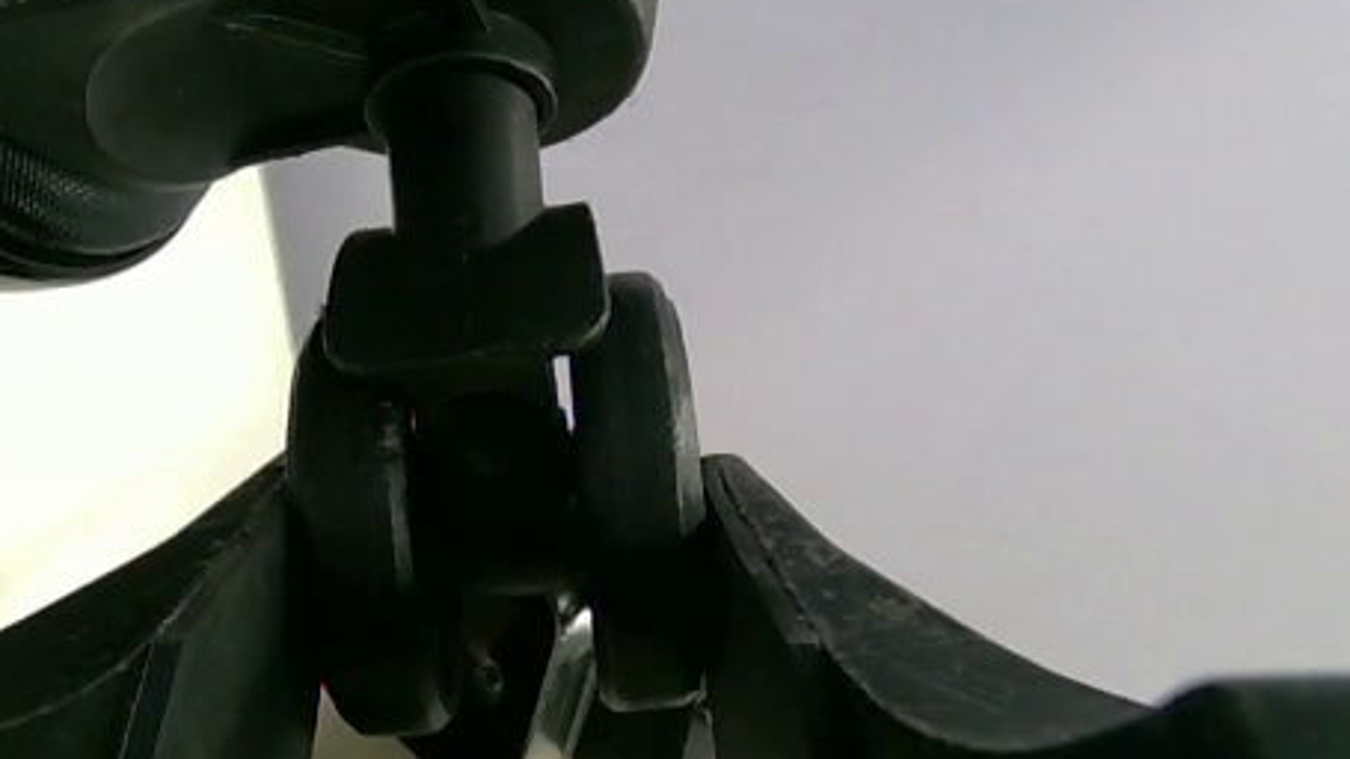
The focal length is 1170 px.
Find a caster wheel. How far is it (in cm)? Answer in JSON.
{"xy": [639, 461], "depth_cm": 12.5}
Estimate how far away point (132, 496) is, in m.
0.455
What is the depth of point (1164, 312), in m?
0.591
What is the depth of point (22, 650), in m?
0.084
